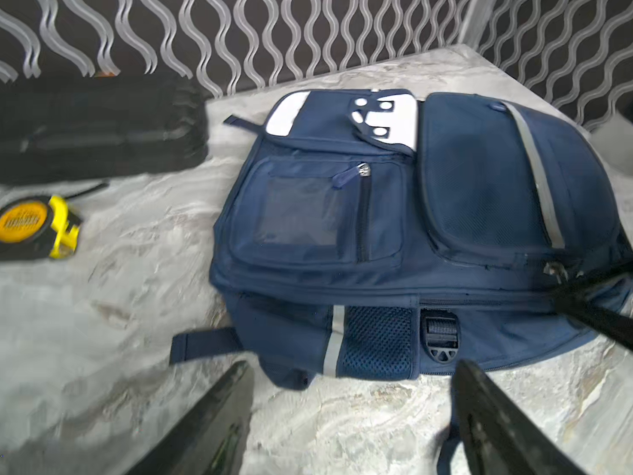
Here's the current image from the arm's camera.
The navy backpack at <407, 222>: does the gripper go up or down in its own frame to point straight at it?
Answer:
down
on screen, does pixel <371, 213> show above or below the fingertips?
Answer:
above
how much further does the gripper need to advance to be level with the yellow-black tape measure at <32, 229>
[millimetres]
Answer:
199 millimetres
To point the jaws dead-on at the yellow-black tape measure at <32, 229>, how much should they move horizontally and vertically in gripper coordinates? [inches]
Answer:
13.3 inches to the left / 2.2 inches down
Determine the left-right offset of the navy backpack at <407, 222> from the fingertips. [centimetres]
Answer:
4.7 centimetres to the right
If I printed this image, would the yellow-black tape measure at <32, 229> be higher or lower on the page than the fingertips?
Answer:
higher
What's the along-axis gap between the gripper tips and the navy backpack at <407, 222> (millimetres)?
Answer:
185 millimetres
